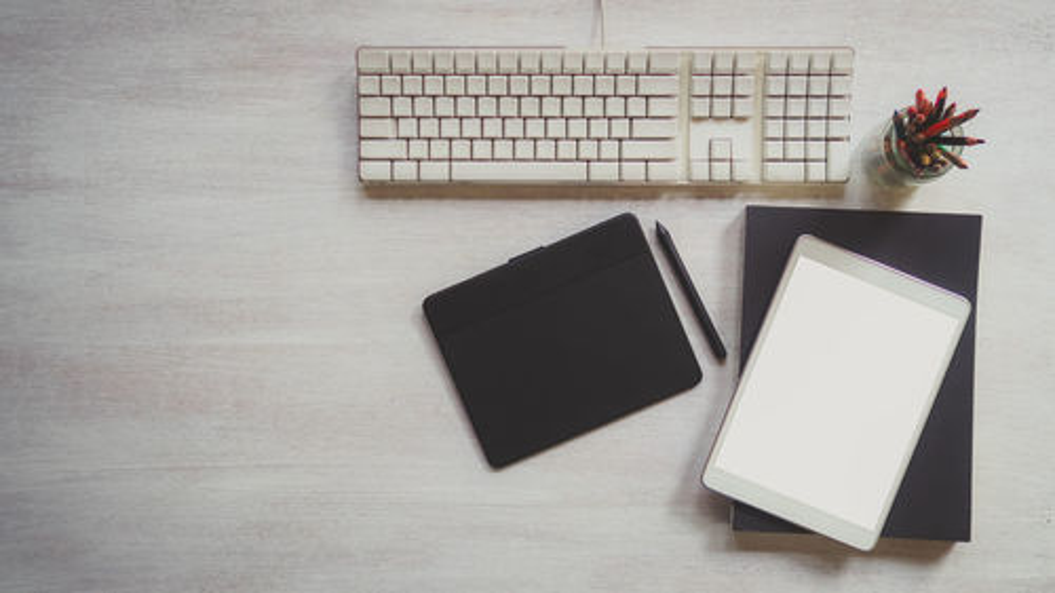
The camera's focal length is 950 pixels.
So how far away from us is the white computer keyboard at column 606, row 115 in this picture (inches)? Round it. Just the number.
32
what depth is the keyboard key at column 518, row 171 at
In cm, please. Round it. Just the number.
82
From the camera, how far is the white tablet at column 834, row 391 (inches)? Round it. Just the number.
32
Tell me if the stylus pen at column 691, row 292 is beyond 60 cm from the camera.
yes
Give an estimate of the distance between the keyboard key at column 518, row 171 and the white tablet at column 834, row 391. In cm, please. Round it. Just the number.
33
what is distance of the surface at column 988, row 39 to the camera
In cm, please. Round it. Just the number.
84
